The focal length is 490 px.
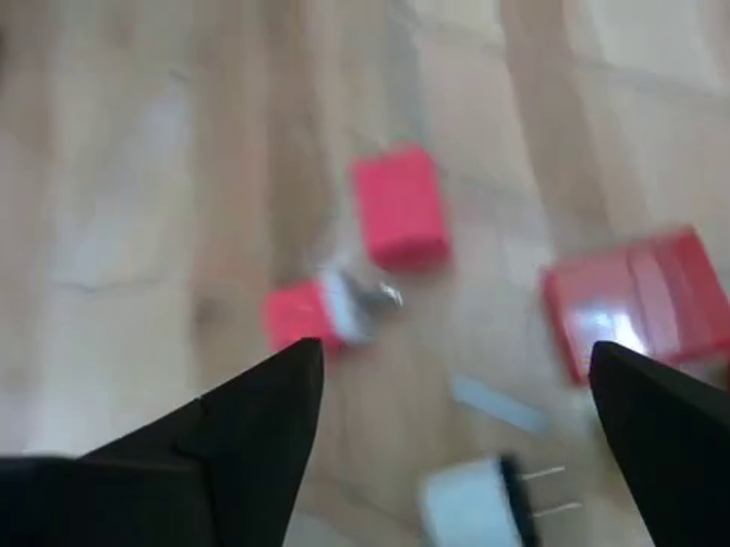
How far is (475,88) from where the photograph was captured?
23.6cm

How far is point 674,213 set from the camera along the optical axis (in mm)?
194

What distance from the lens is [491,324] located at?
0.20 metres

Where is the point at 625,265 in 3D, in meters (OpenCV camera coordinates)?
(0.093, -0.003, 0.167)

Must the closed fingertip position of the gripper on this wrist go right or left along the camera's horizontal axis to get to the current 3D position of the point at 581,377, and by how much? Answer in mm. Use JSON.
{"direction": "right", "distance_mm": 56}

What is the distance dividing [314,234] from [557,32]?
0.507ft

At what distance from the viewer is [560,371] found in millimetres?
192

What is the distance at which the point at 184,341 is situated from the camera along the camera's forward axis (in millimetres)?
248

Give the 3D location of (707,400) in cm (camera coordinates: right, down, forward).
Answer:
(5.3, 1.9, 7.0)

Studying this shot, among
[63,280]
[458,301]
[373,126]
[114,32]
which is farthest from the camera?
[114,32]

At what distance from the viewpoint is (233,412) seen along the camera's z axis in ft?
0.23

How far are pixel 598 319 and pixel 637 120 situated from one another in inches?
4.08

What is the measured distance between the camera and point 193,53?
0.973ft

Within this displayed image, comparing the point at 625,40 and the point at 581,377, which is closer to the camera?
the point at 581,377

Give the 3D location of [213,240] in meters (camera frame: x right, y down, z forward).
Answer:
(-0.076, -0.017, 0.258)

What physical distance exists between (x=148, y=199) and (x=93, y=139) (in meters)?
0.06

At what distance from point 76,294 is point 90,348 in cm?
3.3

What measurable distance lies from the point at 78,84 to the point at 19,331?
153mm

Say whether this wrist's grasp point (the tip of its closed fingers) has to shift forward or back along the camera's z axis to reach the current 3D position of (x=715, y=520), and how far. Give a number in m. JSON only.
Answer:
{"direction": "back", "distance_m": 0.043}

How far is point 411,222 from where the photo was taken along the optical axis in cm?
18.8

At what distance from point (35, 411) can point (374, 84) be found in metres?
0.24

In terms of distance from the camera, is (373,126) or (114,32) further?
(114,32)

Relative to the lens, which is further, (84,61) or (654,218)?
(84,61)

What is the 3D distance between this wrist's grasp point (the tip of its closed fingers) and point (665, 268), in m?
0.10

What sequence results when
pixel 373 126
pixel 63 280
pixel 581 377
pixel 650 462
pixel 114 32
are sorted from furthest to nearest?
pixel 114 32 → pixel 63 280 → pixel 373 126 → pixel 581 377 → pixel 650 462

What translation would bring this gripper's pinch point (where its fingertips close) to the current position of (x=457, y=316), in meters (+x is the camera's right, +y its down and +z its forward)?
(0.019, 0.000, 0.103)

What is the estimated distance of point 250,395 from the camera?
0.253 feet
